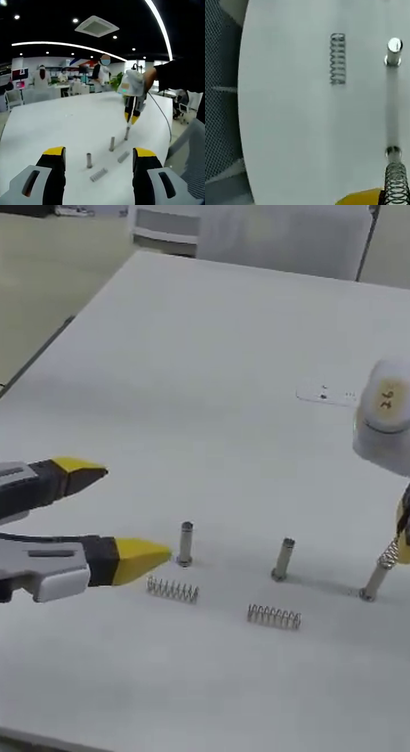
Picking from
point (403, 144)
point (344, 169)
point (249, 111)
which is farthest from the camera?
point (249, 111)

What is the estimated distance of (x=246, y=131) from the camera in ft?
0.807

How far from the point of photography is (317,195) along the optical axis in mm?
209

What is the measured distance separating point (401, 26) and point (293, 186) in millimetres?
218

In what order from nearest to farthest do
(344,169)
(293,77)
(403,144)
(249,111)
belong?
1. (403,144)
2. (344,169)
3. (293,77)
4. (249,111)

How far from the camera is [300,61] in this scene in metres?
0.216

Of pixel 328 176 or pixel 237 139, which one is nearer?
pixel 328 176

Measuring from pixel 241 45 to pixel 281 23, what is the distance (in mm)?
68

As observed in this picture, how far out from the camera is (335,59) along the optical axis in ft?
0.658

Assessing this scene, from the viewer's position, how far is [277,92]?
0.227 meters

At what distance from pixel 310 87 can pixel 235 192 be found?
0.178 m

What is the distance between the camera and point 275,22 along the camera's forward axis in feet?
0.763

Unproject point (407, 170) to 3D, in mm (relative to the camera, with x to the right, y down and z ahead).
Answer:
(98, 71, 170)

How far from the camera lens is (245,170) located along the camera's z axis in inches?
10.09

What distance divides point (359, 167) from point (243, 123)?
0.509 ft

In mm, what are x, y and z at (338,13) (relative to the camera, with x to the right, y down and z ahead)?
(27, -99, 201)

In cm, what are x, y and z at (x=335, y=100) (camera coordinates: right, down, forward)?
(2.9, -0.2, 20.0)

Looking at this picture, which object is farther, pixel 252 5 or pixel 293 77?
pixel 252 5

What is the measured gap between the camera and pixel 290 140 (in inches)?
8.66

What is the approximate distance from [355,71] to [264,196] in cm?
19.6

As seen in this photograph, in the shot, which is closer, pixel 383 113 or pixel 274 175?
pixel 383 113

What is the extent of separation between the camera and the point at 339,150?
0.198 metres

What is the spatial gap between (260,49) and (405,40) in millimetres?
174
